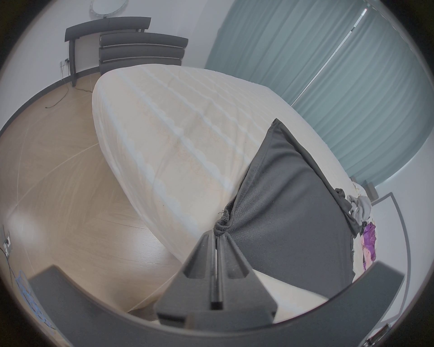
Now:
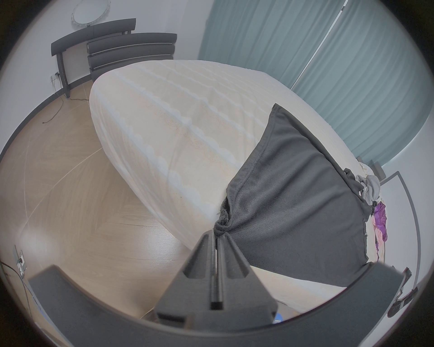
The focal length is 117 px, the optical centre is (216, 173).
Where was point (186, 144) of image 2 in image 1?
[174, 154]
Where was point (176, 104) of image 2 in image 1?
[172, 113]
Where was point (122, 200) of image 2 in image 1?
[112, 198]
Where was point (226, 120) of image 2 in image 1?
[218, 133]
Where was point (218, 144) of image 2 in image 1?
[206, 157]
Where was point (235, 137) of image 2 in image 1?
[224, 151]
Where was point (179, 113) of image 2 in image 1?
[173, 123]
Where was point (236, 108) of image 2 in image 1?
[230, 122]
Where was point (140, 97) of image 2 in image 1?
[139, 102]
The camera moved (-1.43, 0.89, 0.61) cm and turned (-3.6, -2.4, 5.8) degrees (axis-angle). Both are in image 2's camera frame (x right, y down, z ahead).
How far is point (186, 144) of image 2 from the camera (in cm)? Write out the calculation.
Match in image 1: (174, 154)
Lens distortion: small
With the camera's turn undone = (174, 154) rotated by (3.6, 2.4, -5.8) degrees = (177, 151)
Parallax in x = 177 - 186 = -9 px, too small to triangulate
Estimated depth ~ 15.5 cm
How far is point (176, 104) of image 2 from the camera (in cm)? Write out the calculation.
Match in image 1: (172, 113)
Lens distortion: too large to triangulate
Estimated depth ~ 19.0 cm
